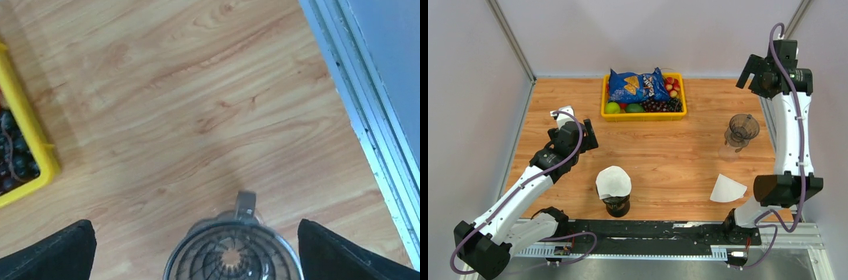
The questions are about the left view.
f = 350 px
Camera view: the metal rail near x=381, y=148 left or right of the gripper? Right, that's it.
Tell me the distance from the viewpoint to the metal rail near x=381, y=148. 454 millimeters from the camera.
